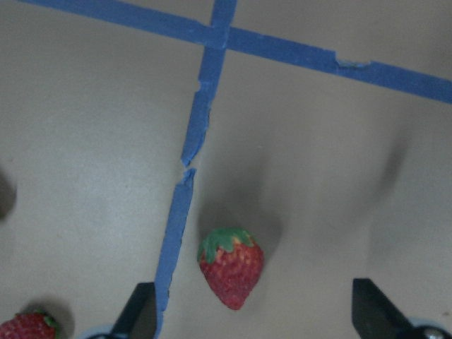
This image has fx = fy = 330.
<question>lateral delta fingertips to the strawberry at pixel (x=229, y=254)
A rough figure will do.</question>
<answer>0.01 metres left.</answer>
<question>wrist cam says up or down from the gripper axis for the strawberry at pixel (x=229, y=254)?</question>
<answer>Up.</answer>
